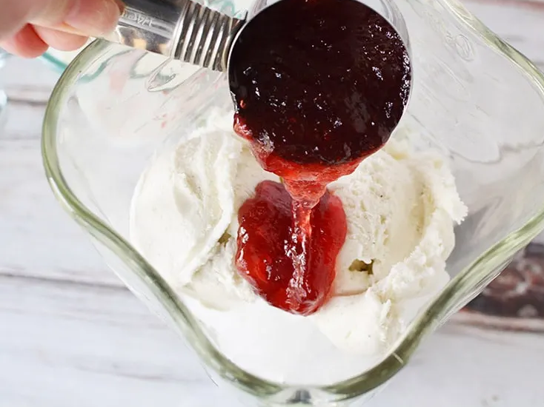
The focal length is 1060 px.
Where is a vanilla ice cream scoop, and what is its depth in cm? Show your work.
Pixel: (367, 260)
Opposite edges: (133, 215), (448, 251)
Apparent size = sqrt((448 - 133)^2 + (251 - 215)^2) = 317 px
Real size: about 10.5 cm
Distance from the camera = focal length * real size / apparent size = 1060 * 10.5 / 317 = 35.1 cm
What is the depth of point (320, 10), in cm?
32.5
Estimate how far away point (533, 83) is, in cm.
34.2
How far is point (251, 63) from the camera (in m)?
0.318
